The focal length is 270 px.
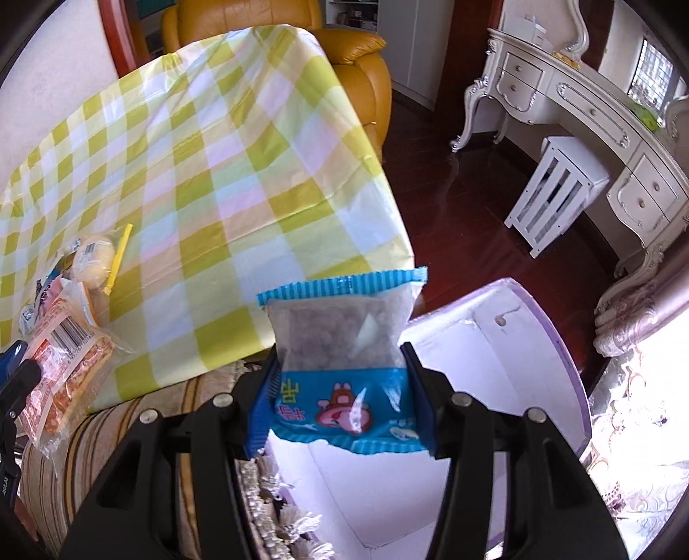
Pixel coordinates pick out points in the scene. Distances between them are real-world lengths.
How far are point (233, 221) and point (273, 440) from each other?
22.2cm

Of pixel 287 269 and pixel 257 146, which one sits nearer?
pixel 287 269

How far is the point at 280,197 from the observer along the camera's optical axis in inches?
10.85

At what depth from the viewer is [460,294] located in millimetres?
906

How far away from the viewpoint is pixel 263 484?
146 millimetres

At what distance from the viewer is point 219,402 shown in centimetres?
7.3

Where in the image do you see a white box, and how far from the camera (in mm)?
(495, 366), 322 mm

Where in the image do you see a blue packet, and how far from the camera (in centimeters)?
(345, 345), 9.8 centimeters

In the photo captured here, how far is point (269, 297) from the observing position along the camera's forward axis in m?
0.123

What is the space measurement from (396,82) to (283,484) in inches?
93.36

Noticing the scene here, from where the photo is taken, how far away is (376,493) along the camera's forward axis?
0.249m

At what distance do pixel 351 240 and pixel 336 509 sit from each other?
315mm

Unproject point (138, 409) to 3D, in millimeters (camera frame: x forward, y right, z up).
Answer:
(159, -178, -109)

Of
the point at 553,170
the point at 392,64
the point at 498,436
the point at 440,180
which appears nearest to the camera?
the point at 498,436

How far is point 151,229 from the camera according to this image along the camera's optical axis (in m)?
0.265

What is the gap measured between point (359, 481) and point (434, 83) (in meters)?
2.041

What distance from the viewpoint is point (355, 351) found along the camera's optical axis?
96 mm

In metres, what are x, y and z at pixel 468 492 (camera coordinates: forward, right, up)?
(0.041, 0.028, -0.047)

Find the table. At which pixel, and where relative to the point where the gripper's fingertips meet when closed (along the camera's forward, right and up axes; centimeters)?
[194,172], offset (17.7, -21.0, 19.2)

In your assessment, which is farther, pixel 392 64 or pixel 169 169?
pixel 392 64
